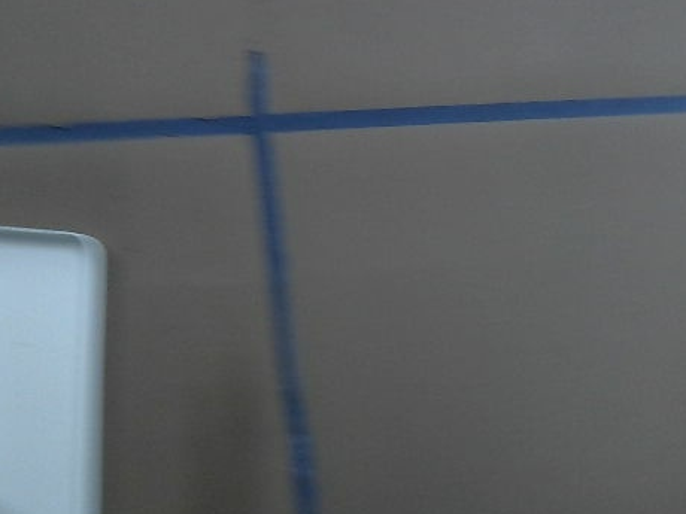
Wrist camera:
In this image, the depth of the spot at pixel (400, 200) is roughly 0.374 m.
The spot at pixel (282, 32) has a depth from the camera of 0.369 m.
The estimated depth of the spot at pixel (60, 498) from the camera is 0.352 m.
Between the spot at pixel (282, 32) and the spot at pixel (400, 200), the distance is 0.109 m.
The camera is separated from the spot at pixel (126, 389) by 0.358 m.
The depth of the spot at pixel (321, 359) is 0.367 m.
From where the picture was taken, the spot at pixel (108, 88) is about 0.360 m away.
